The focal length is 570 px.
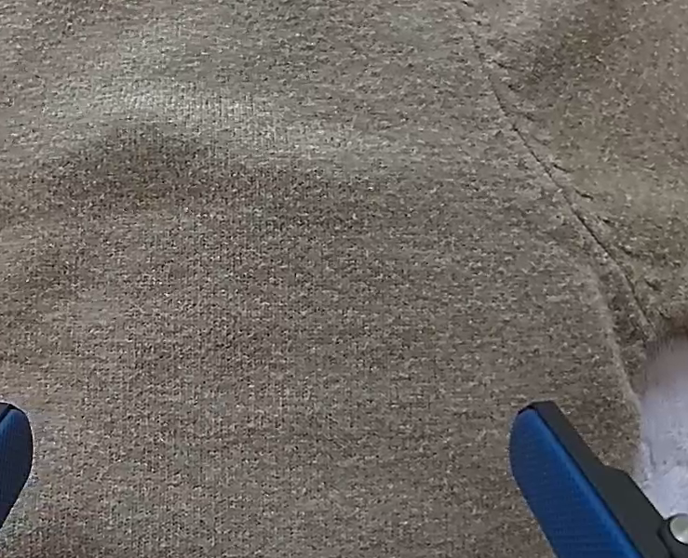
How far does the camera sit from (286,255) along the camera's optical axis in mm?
146

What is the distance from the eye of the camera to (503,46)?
147mm

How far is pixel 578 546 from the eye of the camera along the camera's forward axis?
0.08 metres

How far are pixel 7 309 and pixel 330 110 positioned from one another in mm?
99

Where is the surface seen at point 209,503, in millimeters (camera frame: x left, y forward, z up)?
(32, 133, -57)

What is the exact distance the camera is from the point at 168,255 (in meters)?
0.14

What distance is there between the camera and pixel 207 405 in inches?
5.44

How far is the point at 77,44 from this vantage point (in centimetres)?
14.5

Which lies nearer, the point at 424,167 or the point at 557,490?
the point at 557,490

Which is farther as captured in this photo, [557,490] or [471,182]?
[471,182]

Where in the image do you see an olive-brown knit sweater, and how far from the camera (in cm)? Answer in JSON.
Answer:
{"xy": [189, 189], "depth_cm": 14.1}

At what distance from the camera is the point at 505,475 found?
0.466 ft

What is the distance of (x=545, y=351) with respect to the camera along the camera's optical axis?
147 mm

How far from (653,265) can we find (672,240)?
1.1 cm

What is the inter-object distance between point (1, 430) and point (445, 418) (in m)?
0.10

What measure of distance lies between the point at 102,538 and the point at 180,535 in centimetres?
2.0

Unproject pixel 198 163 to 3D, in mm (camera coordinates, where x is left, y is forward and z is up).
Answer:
(37, 141, 30)
